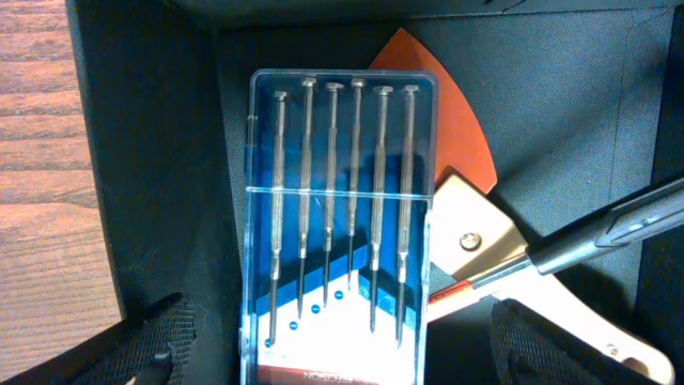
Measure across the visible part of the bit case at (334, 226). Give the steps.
Real size ≈ 6.7 cm
Edges: (246, 225), (429, 229)
Size in the image = √((429 − 246)² + (229 − 225)²) = 183 px
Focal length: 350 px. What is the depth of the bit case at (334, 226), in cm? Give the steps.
Distance from the camera = focal length × real size ÷ size in the image = 350 × 6.7 ÷ 183 = 12.8 cm
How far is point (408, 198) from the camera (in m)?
0.126
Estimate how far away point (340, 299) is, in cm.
13.0
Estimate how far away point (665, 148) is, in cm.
14.6
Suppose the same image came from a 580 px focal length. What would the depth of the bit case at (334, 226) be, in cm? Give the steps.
Distance from the camera = focal length × real size ÷ size in the image = 580 × 6.7 ÷ 183 = 21.2 cm
